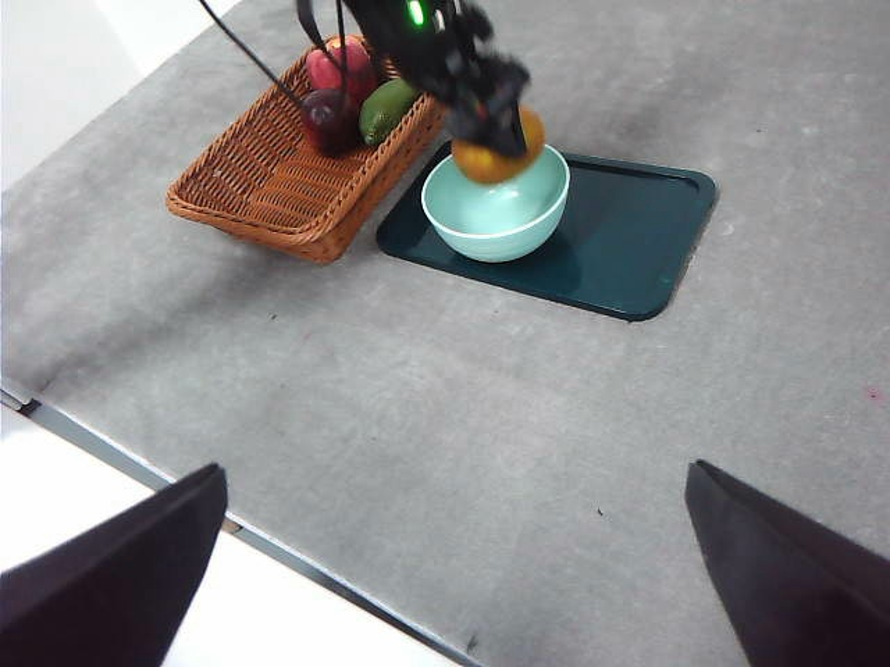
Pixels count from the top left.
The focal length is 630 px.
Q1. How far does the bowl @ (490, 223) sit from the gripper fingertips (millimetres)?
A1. 439 millimetres.

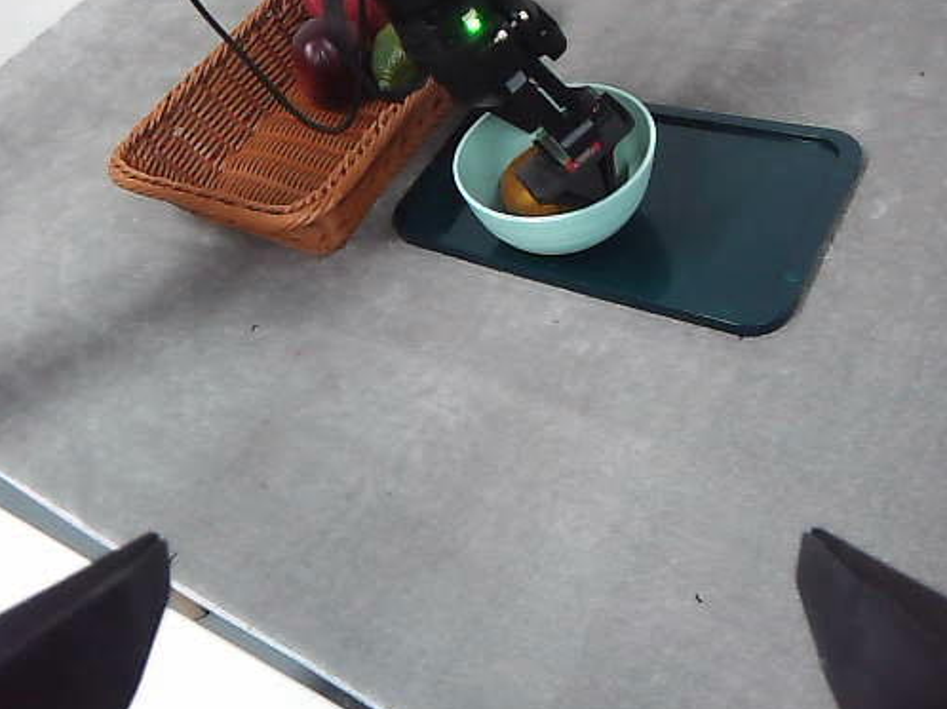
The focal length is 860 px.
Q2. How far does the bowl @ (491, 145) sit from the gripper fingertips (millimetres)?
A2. 435 millimetres.

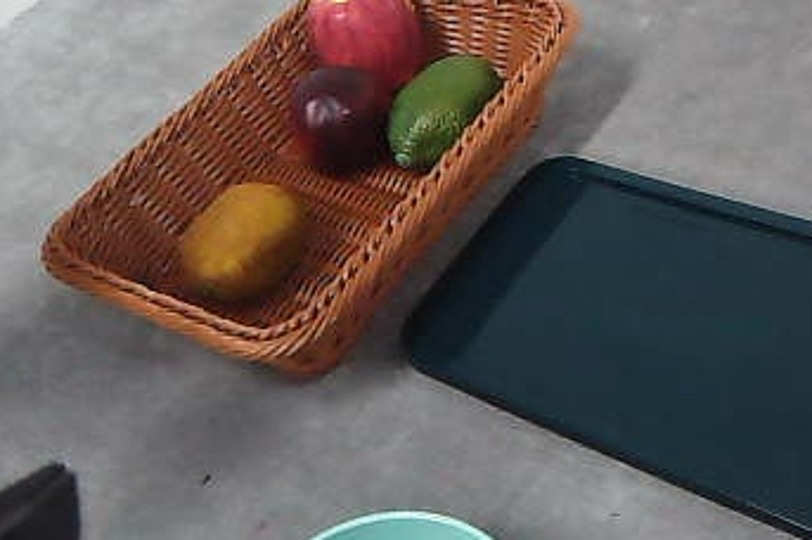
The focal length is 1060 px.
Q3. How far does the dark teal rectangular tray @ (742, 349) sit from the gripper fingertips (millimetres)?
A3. 398 millimetres.

